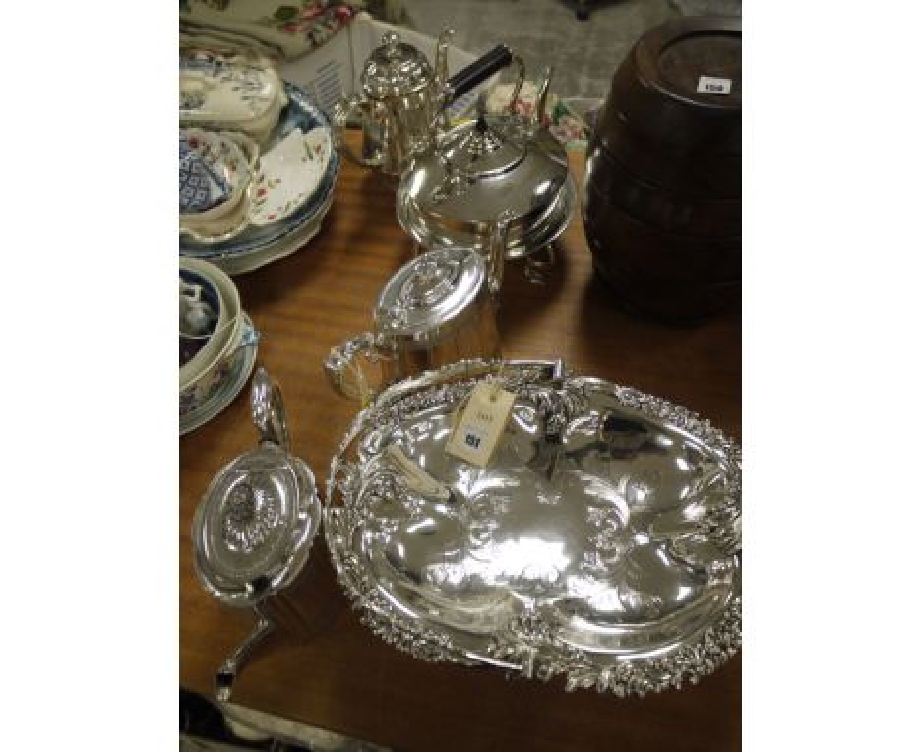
Input: Quick one: the wooden barrel at [670, 172] or the ornate embossed floral dish at [546, 532], which is bigger?
Output: By real-world size, the winner out of the wooden barrel at [670, 172] and the ornate embossed floral dish at [546, 532] is the ornate embossed floral dish.
